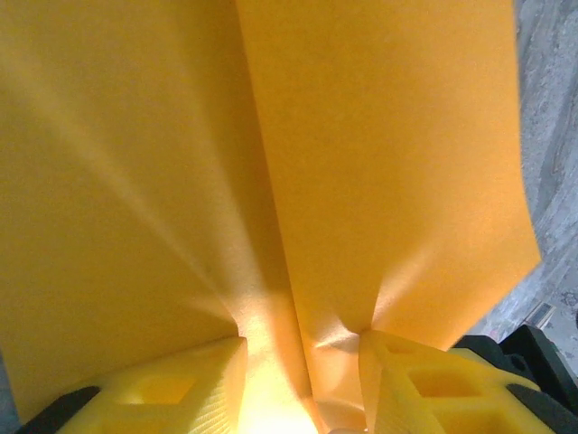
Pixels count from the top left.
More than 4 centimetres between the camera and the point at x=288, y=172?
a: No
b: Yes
b
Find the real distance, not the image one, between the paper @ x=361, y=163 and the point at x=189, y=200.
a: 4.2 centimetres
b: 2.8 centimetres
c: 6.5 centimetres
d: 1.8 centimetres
a
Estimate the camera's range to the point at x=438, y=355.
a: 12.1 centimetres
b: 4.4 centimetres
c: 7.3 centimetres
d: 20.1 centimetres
c
